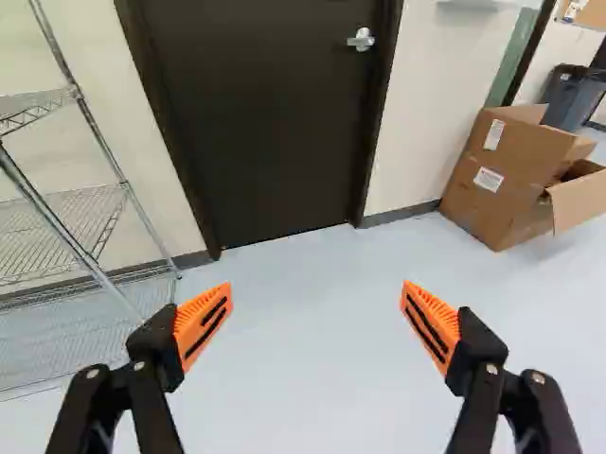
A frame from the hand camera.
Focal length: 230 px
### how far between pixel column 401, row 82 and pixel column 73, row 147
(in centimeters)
143.4

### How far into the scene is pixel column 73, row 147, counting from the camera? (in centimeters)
84.6

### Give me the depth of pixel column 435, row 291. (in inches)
47.1

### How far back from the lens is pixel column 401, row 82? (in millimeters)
1088

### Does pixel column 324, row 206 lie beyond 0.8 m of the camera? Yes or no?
Yes

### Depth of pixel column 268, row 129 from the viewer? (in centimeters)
108.9

